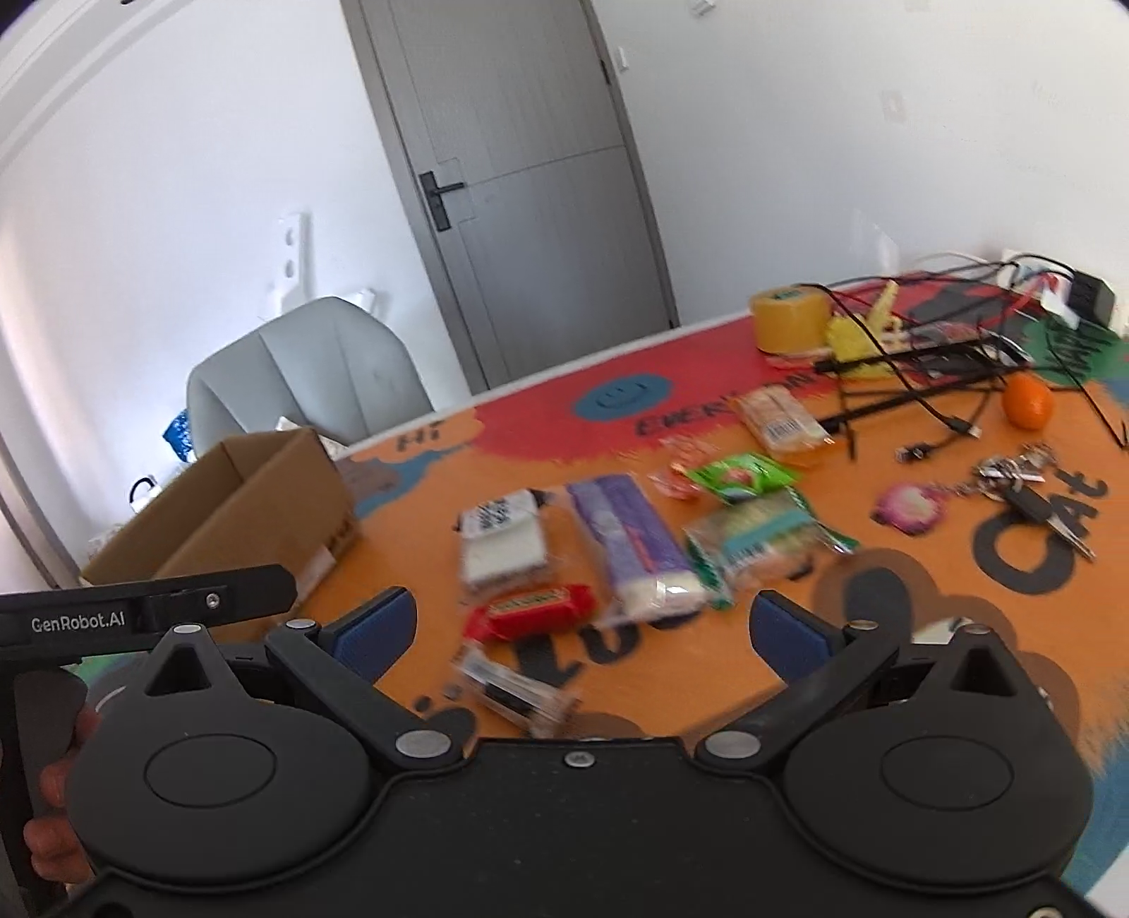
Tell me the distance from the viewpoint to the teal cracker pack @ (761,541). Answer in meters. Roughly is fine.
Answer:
roughly 0.26 m
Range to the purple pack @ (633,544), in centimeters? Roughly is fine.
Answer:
roughly 27 cm
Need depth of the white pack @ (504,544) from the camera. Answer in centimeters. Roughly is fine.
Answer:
roughly 31 cm
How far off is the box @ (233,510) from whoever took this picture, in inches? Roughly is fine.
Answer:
roughly 11 in
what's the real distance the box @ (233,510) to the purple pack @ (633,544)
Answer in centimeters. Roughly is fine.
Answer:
roughly 26 cm
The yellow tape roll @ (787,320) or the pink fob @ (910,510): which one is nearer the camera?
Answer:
the pink fob
